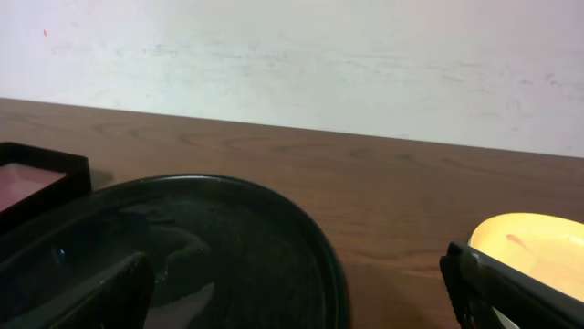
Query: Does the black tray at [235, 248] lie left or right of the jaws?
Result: For the black tray at [235, 248], it's left.
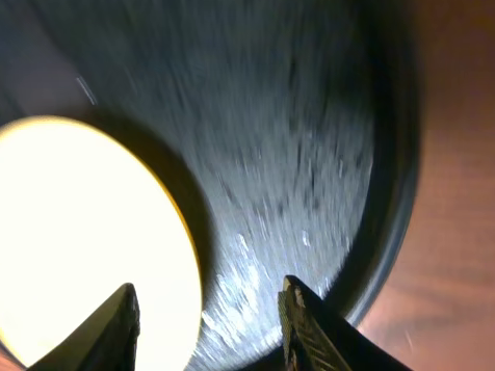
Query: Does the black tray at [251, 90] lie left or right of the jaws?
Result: For the black tray at [251, 90], it's right.
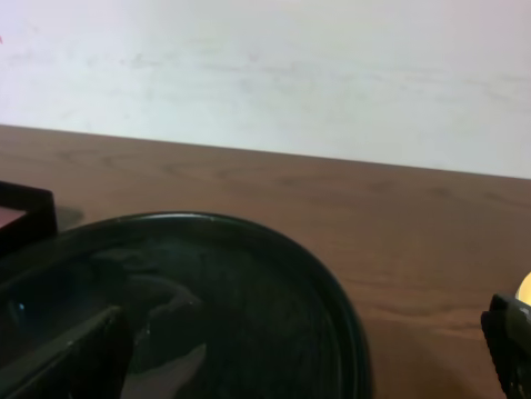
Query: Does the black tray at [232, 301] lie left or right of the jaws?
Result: For the black tray at [232, 301], it's left.
